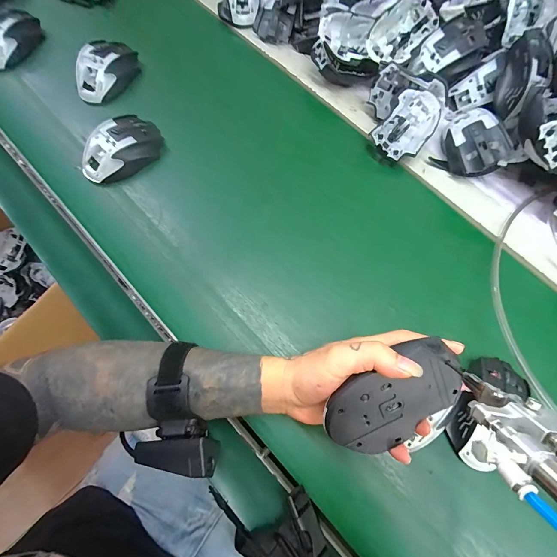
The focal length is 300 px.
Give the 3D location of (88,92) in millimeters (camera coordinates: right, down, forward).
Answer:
(-292, -287, 460)

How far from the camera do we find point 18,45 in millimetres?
459

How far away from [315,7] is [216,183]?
39.4cm

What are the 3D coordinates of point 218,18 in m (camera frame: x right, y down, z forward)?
(-0.106, -0.457, 0.526)

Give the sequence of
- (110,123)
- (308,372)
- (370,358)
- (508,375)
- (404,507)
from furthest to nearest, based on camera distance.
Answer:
(110,123) > (508,375) > (404,507) > (308,372) > (370,358)

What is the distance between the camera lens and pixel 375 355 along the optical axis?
0.701 feet

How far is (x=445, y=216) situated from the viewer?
1.392 feet

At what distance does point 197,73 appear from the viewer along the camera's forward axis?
0.502 metres

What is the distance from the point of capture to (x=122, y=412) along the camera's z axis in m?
0.256

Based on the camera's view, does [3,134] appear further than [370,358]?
Yes

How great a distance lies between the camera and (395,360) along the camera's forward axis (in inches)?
8.31

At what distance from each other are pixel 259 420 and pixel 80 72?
55.3 cm

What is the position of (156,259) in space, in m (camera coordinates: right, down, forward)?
(-0.156, -0.024, 0.382)

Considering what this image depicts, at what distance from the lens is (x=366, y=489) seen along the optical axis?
303 mm

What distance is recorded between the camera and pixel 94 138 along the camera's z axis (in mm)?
401

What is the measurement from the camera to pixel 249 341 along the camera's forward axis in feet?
1.149

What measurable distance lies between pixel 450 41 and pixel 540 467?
0.522 meters

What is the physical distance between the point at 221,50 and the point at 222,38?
25mm

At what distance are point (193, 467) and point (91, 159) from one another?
0.407 m

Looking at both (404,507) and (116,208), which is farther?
(116,208)

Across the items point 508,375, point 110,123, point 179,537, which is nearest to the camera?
point 508,375

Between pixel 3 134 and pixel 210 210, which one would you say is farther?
pixel 3 134

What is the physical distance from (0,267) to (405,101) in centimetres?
91.3
